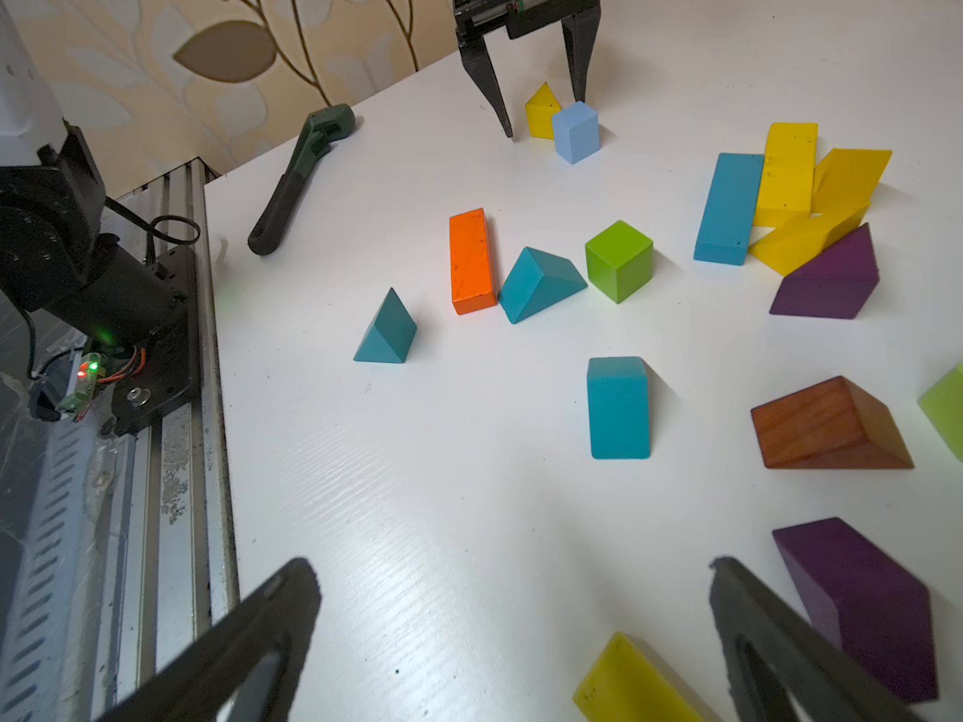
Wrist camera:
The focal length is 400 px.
Give the lateral move that would center the gripper on the pale-blue cube at 576,133. (in cm) No need to be exact. Answer in a sentence.
The off-center distance of the pale-blue cube at 576,133 from the gripper centerline is 5cm to the right.
Relative to my gripper, is the yellow wedge at 540,113 on the left or the right? Answer in a sentence.
Relative to the end effector, the yellow wedge at 540,113 falls on the right.
Question for the scene: gripper goes 50cm ahead in its facing direction — is the pale-blue cube at 576,133 still beyond it?
No
How far past the fingertips, in the pointing direction, is the yellow wedge at 540,113, in cm? No need to be exact. Answer in a sentence.
Along where the gripper points, the separation between its tips and the yellow wedge at 540,113 is 36cm.
Up-down offset from the TCP line to the pale-blue cube at 576,133, per the wrist camera, in cm? No need to be exact. Answer in a sentence.
In the wrist view, the vertical jog that puts the tool tip in line with the pale-blue cube at 576,133 is 9cm up.
